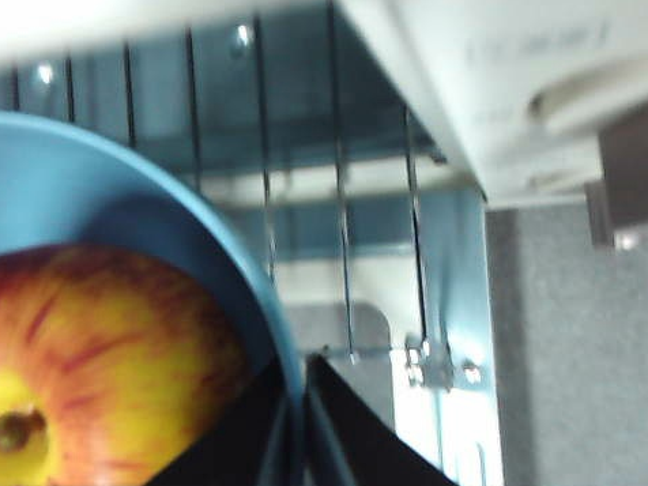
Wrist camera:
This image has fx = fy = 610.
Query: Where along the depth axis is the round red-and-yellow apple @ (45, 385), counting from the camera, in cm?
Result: about 11.2 centimetres
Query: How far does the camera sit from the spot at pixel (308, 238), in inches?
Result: about 8.9 inches
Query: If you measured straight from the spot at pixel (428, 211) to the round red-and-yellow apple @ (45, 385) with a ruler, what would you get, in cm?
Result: about 13.7 centimetres
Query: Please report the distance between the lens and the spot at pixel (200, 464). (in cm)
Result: about 8.4 centimetres
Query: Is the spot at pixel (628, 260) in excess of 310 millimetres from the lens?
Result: no
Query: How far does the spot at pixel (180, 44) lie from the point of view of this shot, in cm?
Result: about 24.2 centimetres
